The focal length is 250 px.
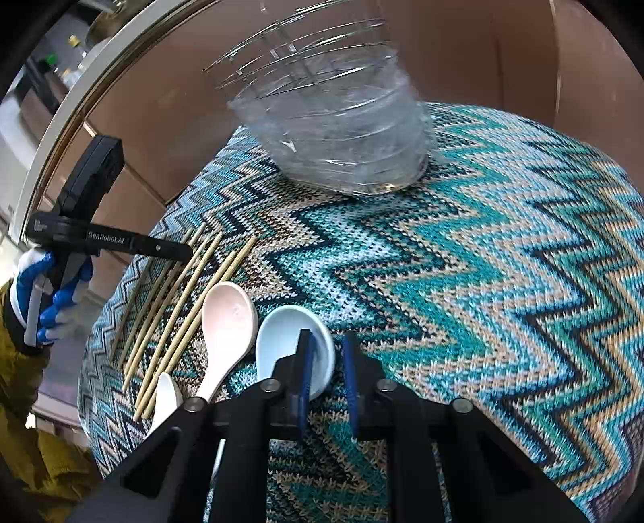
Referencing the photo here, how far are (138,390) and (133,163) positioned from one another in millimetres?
440

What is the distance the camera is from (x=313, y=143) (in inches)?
5.68

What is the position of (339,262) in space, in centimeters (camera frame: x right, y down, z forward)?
(0.7, -0.7, 15.3)

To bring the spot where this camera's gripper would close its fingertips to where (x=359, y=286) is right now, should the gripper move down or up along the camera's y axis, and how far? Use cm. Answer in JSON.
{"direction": "up", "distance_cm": 2.9}

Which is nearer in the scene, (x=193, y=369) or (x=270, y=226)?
(x=193, y=369)

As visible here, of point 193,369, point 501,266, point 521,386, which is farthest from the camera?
point 193,369

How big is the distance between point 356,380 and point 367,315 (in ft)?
0.176

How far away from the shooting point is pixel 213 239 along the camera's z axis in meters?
0.213

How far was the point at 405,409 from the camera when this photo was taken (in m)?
0.061

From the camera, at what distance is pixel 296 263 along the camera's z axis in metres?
0.166

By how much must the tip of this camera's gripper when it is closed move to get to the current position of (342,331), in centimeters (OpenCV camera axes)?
(0.7, -0.6, 0.0)

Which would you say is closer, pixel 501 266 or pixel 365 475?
pixel 365 475

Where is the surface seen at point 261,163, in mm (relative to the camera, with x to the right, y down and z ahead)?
(-78, -129, 264)

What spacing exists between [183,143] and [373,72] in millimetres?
434

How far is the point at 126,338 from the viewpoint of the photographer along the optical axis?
218 millimetres

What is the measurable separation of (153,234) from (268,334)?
31.4 centimetres

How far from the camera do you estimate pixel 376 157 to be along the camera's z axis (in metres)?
0.135

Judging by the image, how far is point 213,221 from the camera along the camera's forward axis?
244 mm

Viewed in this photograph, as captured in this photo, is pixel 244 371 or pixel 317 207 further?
pixel 317 207

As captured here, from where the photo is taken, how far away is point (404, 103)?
0.109m

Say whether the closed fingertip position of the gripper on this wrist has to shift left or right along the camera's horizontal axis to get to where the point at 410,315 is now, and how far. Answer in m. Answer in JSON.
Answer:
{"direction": "right", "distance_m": 0.041}

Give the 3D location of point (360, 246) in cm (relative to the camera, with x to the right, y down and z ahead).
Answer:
(2.0, -1.7, 15.4)

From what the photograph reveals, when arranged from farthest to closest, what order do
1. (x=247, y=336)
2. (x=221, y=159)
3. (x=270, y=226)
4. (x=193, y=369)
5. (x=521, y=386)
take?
1. (x=221, y=159)
2. (x=270, y=226)
3. (x=193, y=369)
4. (x=247, y=336)
5. (x=521, y=386)

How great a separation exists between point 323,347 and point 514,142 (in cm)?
22.1

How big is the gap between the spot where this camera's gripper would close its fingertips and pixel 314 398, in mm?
31

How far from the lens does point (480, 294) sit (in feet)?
0.360

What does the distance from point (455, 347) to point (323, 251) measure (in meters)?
0.100
